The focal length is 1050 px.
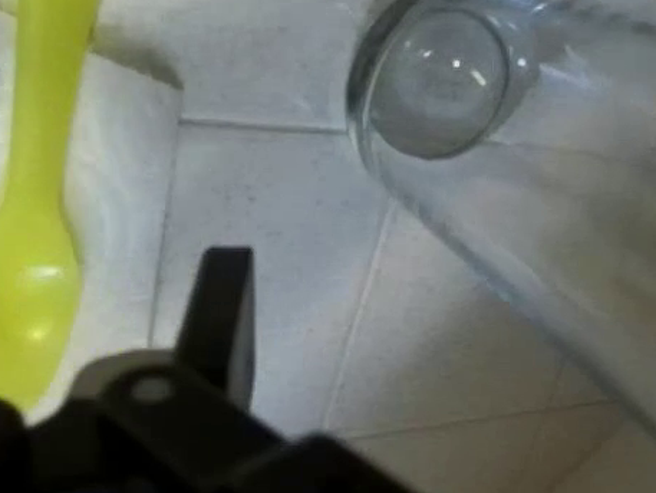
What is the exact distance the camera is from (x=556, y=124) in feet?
0.786

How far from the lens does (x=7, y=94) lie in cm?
23.5

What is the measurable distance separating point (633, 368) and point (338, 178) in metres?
0.125

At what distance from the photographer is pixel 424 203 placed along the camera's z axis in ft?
0.911

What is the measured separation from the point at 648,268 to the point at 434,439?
0.655 ft

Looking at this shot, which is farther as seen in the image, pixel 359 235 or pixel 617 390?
pixel 359 235

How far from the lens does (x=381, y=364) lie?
349 mm

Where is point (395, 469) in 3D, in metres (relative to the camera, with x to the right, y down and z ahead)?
(0.024, 0.078, 0.379)

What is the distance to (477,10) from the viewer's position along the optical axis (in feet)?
0.945

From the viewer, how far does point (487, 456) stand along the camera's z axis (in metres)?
0.405

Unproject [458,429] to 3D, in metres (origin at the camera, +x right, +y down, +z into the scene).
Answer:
(0.047, 0.066, 0.387)

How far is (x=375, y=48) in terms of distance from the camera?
289 mm

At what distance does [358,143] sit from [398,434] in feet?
0.389

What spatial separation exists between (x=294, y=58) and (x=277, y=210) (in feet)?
0.146

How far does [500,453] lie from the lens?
0.408 m

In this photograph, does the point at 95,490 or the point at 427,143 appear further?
the point at 427,143

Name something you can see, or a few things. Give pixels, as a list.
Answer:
- glass (628, 210)

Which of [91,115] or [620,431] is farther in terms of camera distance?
[620,431]
